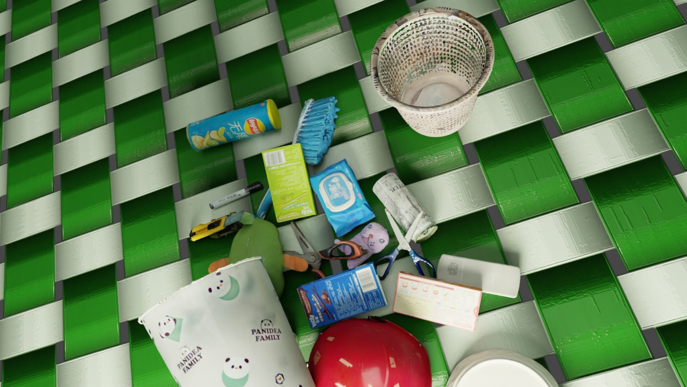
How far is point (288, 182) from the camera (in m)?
1.038
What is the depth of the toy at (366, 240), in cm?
99.4
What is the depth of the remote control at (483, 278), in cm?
92.7
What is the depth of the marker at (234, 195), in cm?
112.1
